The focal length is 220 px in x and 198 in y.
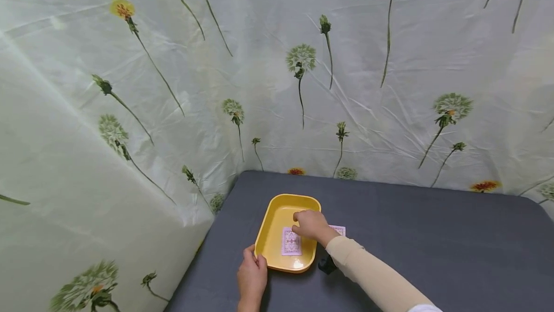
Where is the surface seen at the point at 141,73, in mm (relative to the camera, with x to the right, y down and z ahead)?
(-289, -194, 477)

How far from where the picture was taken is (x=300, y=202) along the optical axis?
2.329 ft

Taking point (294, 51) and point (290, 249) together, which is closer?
point (294, 51)

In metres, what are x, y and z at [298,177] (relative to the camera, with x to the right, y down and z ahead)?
(0.085, 0.093, 0.866)

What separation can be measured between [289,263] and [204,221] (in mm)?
289

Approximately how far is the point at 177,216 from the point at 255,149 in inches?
14.95

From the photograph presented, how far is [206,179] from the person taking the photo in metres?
0.75

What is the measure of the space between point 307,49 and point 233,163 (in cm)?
53.1

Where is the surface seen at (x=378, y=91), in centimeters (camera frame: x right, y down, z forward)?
(26.6, -18.8, 56.4)

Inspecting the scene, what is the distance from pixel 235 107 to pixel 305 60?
10.95 inches

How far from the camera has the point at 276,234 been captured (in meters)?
0.67

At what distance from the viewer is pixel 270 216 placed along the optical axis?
71.9cm

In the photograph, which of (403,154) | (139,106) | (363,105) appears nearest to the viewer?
(139,106)

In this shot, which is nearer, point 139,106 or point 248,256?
point 139,106

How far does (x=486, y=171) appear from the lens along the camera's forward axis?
625 mm

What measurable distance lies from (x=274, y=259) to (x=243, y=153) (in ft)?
1.38

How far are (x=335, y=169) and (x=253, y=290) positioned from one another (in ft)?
1.64

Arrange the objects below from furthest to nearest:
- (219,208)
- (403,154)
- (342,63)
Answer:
(219,208)
(403,154)
(342,63)

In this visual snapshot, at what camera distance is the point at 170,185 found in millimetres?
562

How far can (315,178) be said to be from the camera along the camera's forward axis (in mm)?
839

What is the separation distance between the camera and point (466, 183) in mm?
674

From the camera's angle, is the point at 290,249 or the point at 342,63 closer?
the point at 342,63

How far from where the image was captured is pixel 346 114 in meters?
0.64
